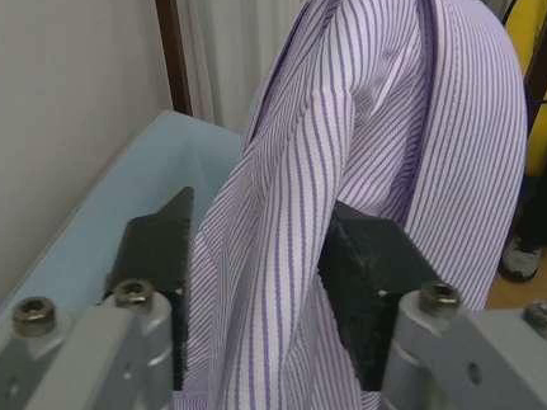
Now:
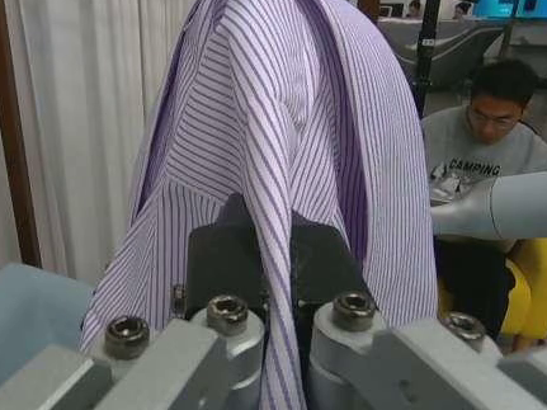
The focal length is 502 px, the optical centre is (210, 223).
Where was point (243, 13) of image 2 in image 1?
moved
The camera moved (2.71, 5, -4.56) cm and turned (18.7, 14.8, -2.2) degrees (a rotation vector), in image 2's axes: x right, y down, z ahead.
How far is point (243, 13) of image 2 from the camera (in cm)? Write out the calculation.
Match in image 1: it moved, so can't triangulate
Estimated depth ≈ 17.9 cm
